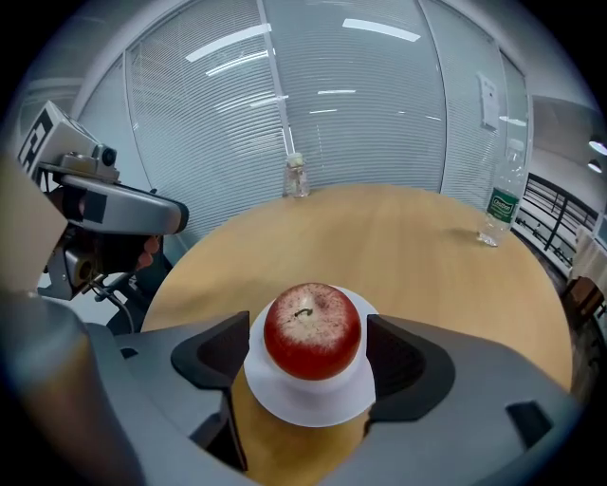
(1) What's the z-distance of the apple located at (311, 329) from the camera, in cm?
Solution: 6.9
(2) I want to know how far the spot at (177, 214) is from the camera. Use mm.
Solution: 85
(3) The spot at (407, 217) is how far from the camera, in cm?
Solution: 31.4
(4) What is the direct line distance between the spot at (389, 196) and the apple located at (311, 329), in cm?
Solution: 54.3
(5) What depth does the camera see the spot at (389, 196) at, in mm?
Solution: 462
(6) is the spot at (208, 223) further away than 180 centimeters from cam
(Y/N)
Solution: N
